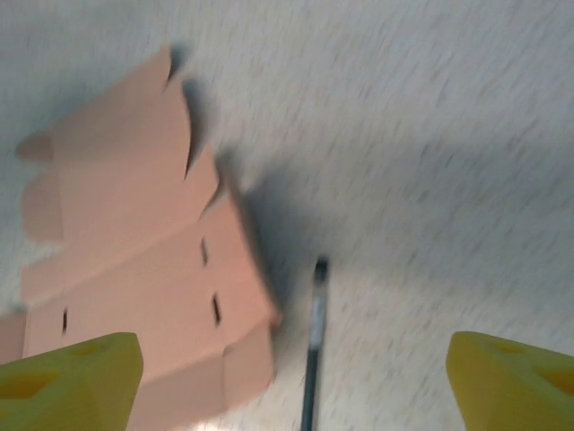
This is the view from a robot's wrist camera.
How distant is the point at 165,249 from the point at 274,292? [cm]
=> 10.1 cm.
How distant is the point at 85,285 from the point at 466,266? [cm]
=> 29.5 cm.
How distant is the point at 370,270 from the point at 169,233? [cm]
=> 15.9 cm.
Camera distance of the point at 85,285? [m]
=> 0.300 m.
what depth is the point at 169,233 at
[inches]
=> 11.0 in.
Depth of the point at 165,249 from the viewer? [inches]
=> 10.9 in.
